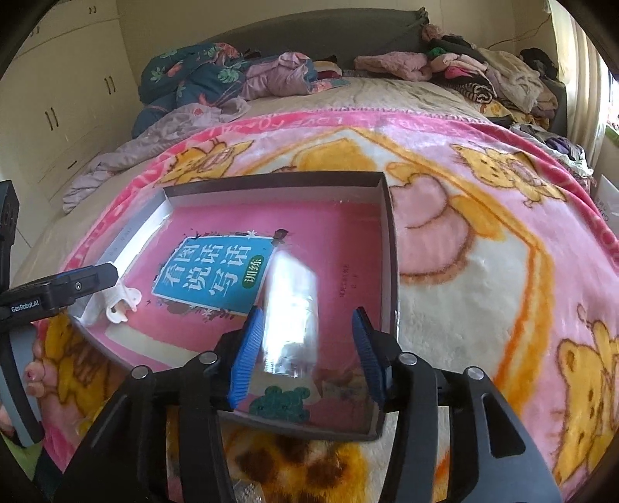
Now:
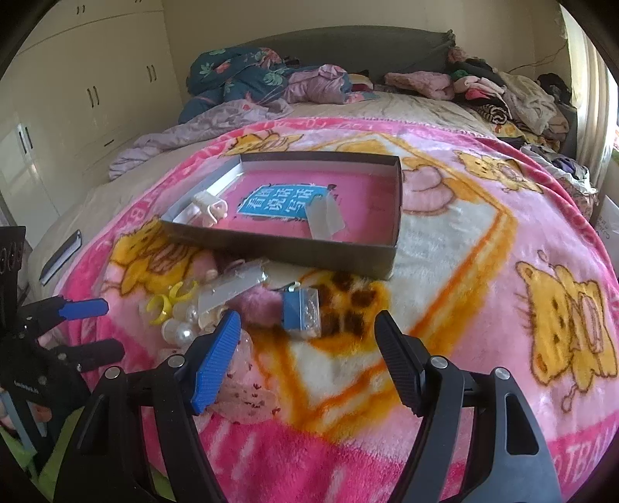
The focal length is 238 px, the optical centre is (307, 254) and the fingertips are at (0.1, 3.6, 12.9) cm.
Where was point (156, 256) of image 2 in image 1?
[79, 357]
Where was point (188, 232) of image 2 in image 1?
[90, 340]
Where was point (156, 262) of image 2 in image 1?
[79, 366]
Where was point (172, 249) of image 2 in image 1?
[91, 349]
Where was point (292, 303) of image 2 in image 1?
out of view
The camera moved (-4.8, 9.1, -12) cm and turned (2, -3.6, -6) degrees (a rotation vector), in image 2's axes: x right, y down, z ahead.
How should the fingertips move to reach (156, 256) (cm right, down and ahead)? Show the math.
Match in image 1: (79, 357)
Lens distortion: too large to triangulate
Depth by eye ≈ 28.5 cm
Right of the camera ≈ -21.1 cm
Down from the camera ≈ 0.3 cm
From the fingertips = (right, down, depth) - fingertips = (-21.1, 0.3, 28.5) - (0.1, 3.6, 12.9) = (-21.2, -3.3, 15.6) cm
Between the fingers? no
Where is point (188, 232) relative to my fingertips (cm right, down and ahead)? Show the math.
Match in image 1: (90, 340)
Lens distortion: too large to triangulate
Depth by eye ≈ 27.0 cm
Right of the camera ≈ -14.8 cm
Down from the camera ≈ -2.7 cm
From the fingertips = (right, down, depth) - fingertips = (-14.8, -2.7, 27.0) - (0.1, 3.6, 12.9) = (-14.9, -6.3, 14.1) cm
Between the fingers? no
